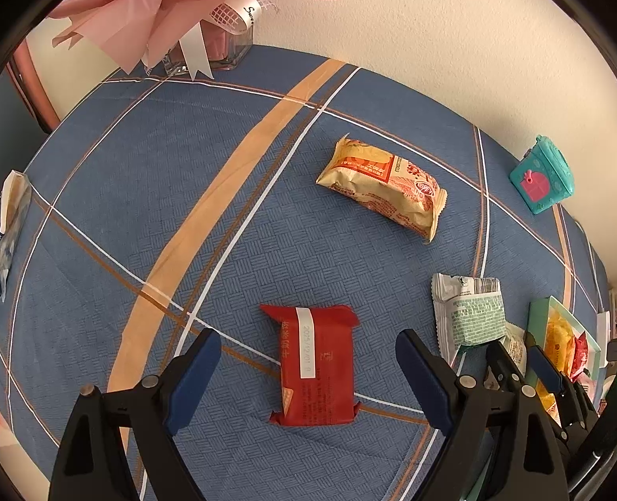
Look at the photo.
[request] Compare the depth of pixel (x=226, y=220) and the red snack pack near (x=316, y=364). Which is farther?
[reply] Comparing pixel (x=226, y=220) with the red snack pack near (x=316, y=364), the object at greater depth is pixel (x=226, y=220).
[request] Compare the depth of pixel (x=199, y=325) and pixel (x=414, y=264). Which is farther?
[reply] Comparing pixel (x=199, y=325) with pixel (x=414, y=264), the object at greater depth is pixel (x=414, y=264).
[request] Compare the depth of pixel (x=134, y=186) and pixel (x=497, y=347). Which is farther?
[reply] Comparing pixel (x=134, y=186) with pixel (x=497, y=347), the object at greater depth is pixel (x=134, y=186).
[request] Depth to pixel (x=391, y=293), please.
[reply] Pixel (x=391, y=293) appears at a camera distance of 163 mm.
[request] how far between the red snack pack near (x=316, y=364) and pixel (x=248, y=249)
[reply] From the red snack pack near (x=316, y=364) to pixel (x=248, y=249) it is 87 mm.
